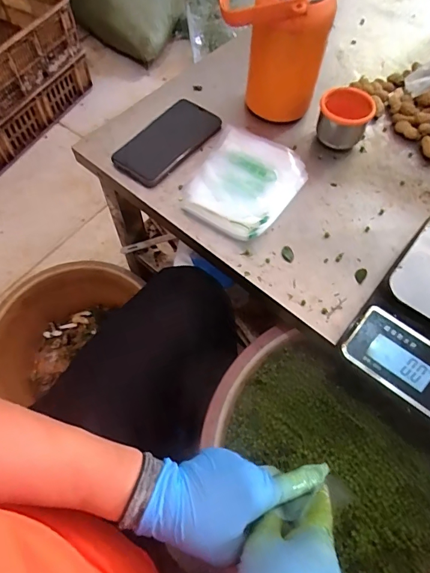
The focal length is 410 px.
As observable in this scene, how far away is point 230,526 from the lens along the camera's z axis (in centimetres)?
33.5

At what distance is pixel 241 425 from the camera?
0.499 metres

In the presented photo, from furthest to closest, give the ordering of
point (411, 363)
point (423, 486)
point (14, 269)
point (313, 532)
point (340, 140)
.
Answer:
1. point (14, 269)
2. point (340, 140)
3. point (423, 486)
4. point (411, 363)
5. point (313, 532)

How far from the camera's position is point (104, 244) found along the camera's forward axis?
1.048 m

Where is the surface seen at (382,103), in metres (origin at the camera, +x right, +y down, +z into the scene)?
(0.252, -0.275, 0.616)

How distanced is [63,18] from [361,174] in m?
1.085

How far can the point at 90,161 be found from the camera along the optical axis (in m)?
0.557

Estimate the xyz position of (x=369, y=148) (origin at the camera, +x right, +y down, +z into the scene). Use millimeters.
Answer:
(217, -195, 576)

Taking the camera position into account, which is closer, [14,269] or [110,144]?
[110,144]

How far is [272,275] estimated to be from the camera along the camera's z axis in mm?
468

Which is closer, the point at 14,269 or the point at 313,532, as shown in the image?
the point at 313,532

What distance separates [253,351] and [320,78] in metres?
0.425

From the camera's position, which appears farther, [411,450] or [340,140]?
[340,140]

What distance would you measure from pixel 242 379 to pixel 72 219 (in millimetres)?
806

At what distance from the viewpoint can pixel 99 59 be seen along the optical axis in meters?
1.432

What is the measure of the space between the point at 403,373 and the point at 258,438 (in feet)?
0.621

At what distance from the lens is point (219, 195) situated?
0.482 metres

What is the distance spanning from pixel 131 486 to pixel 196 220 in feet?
0.977

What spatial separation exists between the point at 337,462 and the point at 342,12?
2.428 ft

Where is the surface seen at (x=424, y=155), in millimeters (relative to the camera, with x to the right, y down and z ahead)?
(292, -183, 570)

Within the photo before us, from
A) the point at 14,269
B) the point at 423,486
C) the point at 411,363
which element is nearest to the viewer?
the point at 411,363

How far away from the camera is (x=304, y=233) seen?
1.635 ft

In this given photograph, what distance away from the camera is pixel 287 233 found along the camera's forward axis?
49.7 centimetres
